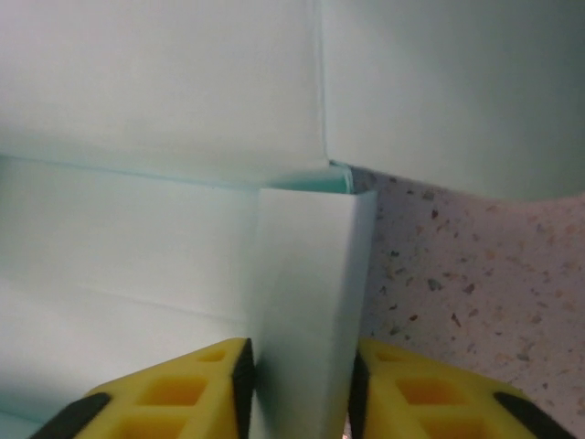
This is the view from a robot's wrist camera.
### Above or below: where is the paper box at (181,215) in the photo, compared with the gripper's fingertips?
In the photo, the paper box at (181,215) is above the gripper's fingertips.

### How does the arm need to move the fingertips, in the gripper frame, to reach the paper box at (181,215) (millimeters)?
It's 37 mm to the left, 25 mm up and 34 mm forward.

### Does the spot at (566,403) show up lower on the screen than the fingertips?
Yes.

